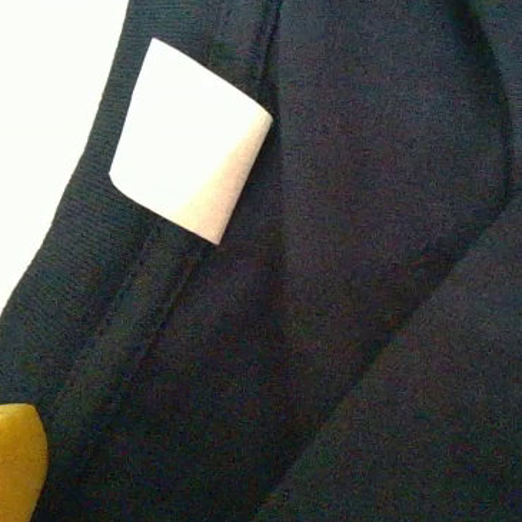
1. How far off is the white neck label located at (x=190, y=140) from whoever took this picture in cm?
9.7 centimeters.
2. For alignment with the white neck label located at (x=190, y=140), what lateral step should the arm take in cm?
Left by 2.3 centimeters.
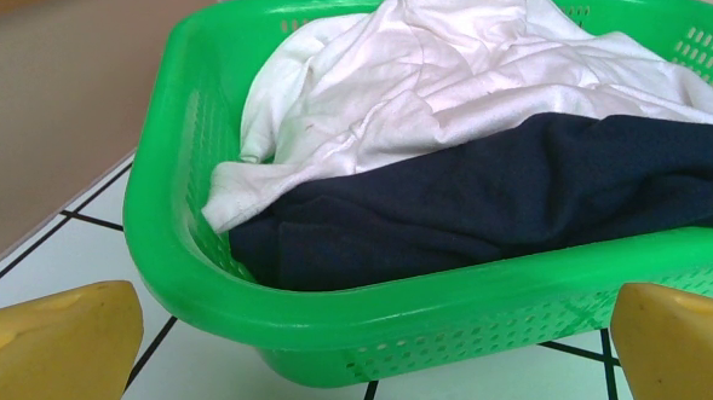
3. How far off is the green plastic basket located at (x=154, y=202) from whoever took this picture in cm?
15.2 centimeters.
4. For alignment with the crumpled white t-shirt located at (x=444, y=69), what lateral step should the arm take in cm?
Right by 4.2 centimeters.
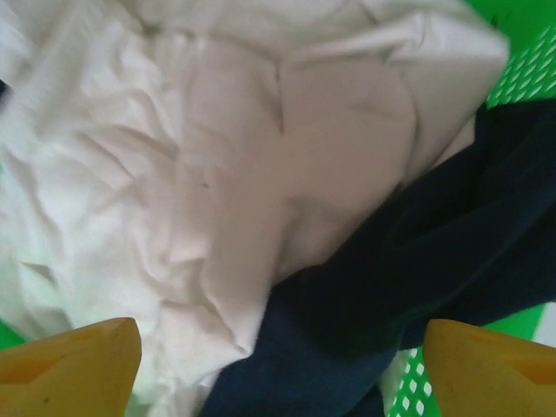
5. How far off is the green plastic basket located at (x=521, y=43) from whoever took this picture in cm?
17.7 centimeters.
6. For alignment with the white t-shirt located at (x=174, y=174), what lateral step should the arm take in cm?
Left by 4.8 centimeters.
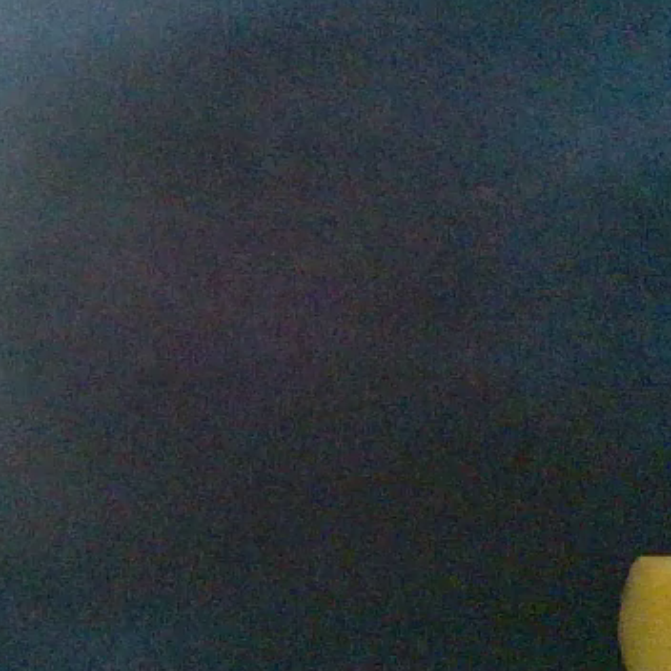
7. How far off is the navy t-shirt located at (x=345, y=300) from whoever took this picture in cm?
10.5 centimeters.
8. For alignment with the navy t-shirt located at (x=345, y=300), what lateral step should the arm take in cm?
Right by 1.4 centimeters.
